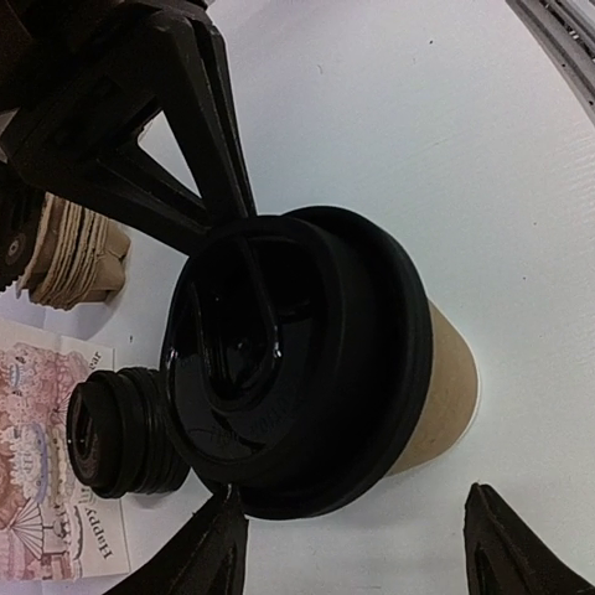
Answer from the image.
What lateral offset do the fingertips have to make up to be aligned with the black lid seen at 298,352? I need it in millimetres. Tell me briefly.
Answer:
13 mm to the left.
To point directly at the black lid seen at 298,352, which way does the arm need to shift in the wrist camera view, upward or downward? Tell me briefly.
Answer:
Move the hand up.
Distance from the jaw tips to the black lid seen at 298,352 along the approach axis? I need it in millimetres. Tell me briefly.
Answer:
Looks like 14 mm.
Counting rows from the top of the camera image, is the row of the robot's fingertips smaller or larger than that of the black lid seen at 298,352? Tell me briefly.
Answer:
The row number is larger for the robot's fingertips.
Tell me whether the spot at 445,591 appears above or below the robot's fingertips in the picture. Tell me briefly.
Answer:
The spot at 445,591 appears below the robot's fingertips in the picture.
